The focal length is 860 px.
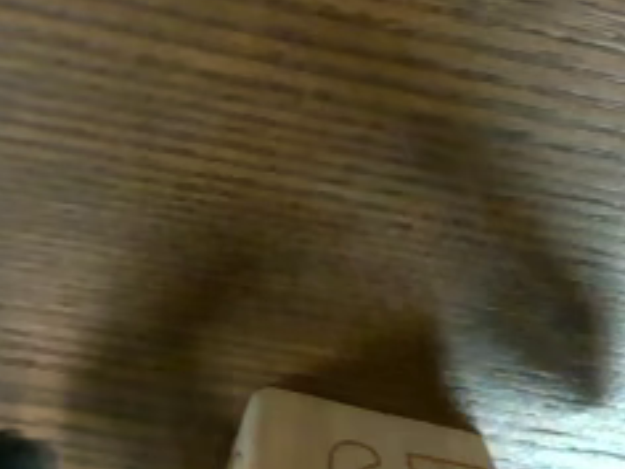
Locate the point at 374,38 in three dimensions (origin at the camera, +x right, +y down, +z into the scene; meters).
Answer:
(0.007, -0.021, 0.089)

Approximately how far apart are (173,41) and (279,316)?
34mm

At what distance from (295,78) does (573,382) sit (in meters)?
0.051

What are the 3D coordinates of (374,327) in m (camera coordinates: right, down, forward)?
(0.007, 0.011, 0.102)

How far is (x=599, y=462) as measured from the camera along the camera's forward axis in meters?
0.111

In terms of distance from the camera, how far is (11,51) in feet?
0.287

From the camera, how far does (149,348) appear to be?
0.101 metres

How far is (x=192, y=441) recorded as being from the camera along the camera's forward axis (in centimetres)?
10.7

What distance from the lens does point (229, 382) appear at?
10.4 cm

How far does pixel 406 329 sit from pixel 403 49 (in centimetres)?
3.3

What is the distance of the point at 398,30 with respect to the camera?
0.088m

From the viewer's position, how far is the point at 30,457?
9.2cm

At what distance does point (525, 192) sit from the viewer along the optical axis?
0.096 metres

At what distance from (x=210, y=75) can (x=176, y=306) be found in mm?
27

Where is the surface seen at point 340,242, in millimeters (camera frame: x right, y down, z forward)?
(3, 1, 97)

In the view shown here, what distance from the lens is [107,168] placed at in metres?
0.093

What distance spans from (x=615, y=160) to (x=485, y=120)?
0.052 feet

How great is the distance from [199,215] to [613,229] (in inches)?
1.85

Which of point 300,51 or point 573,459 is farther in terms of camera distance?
point 573,459
